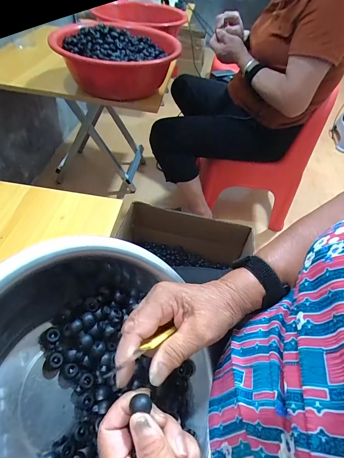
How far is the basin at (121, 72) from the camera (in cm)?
73.0
